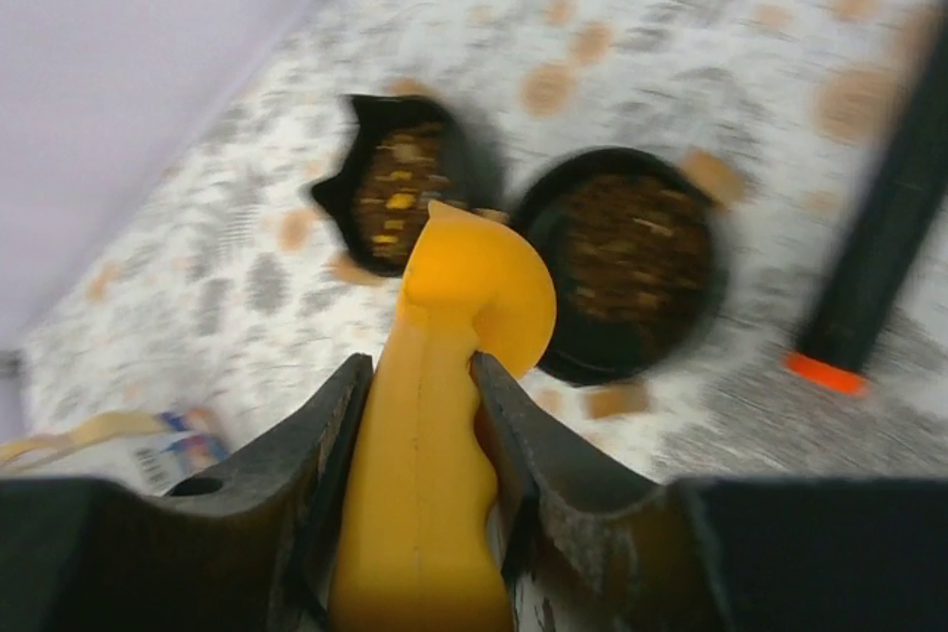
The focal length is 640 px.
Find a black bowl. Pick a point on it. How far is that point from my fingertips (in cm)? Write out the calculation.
Where the fingertips would meet: at (421, 365), depth: about 14.9 cm
Black bowl: at (594, 354), depth: about 35.2 cm
Forward = object depth - fingertip depth = 35.2 - 14.9 = 20.3 cm
Right of the fingertips: about 9.5 cm
Down from the fingertips: about 1.9 cm
Straight-line distance = sqrt(forward^2 + right^2 + down^2) = sqrt(20.3^2 + 9.5^2 + 1.9^2) = 22.5 cm
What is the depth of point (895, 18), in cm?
30.9
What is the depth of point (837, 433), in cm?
30.4
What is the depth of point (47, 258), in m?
0.815
